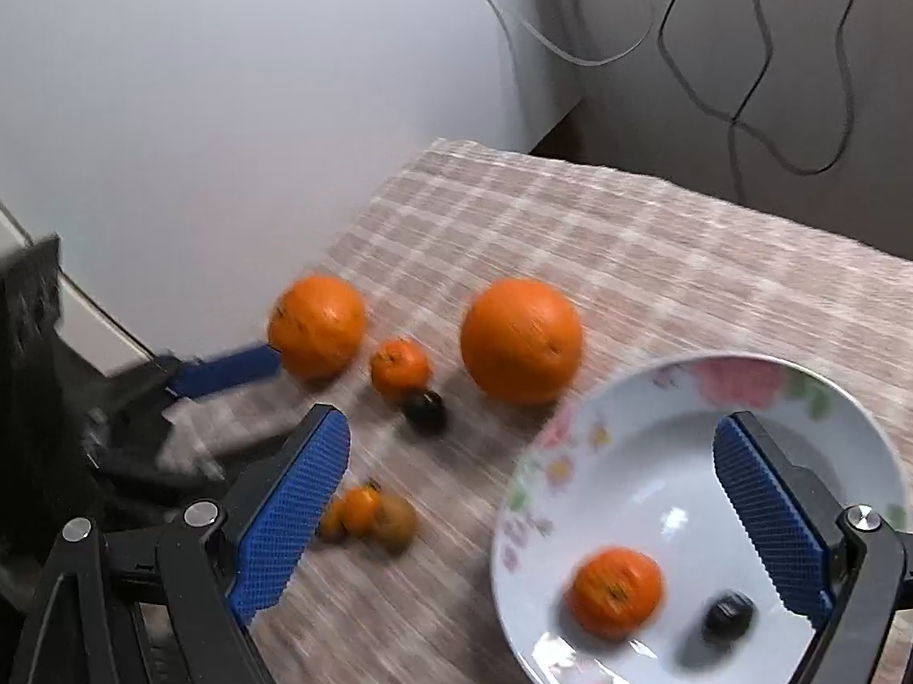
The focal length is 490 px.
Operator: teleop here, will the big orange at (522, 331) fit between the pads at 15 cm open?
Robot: Yes.
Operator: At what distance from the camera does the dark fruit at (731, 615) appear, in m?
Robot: 0.147 m.
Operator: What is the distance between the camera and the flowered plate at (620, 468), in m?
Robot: 0.214 m.
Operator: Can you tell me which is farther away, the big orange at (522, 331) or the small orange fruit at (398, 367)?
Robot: The small orange fruit.
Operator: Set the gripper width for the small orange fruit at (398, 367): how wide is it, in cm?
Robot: 3.7 cm.
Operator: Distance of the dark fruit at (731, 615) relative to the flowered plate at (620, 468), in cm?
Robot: 8.8 cm.
